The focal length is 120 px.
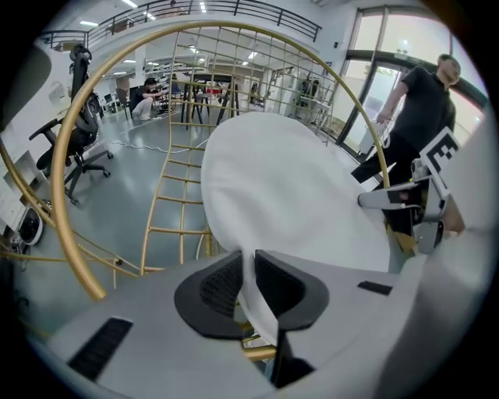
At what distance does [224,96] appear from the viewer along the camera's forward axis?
4.431 feet

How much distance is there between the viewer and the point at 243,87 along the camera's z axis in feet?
3.949

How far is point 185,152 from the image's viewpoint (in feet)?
3.262

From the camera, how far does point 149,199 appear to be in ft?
1.957

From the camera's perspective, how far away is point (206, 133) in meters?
1.356

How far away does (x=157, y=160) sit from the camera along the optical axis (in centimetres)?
83.6

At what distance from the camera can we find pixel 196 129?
1410 millimetres

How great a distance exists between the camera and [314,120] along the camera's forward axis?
256.1 centimetres
